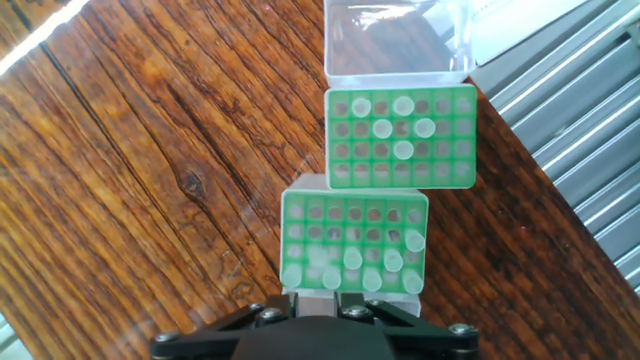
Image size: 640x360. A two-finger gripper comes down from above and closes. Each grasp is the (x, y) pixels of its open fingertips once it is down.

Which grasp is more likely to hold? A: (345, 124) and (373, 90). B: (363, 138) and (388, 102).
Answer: A

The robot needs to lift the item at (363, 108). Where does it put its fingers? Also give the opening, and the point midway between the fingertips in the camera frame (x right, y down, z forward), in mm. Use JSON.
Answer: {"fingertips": [[339, 121], [383, 95]], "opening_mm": 41, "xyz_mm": [32, -56, 374]}

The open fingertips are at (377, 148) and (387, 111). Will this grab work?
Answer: Yes

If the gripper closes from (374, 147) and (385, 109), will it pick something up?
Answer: Yes

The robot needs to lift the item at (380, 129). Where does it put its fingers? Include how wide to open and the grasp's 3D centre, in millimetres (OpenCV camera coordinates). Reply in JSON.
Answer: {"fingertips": [[370, 150], [392, 108]], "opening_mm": 39, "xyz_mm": [48, -38, 373]}

